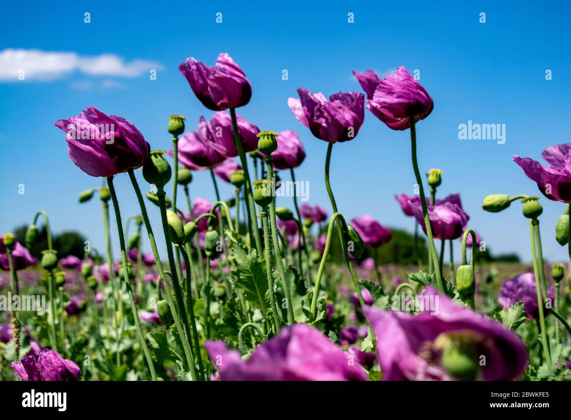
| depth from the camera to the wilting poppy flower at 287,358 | 18.3 inches |
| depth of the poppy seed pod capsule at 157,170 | 31.1 inches |
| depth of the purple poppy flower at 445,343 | 18.4 inches |
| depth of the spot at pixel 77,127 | 30.2 inches |
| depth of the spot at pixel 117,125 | 30.2 inches |
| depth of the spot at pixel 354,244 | 36.2 inches |
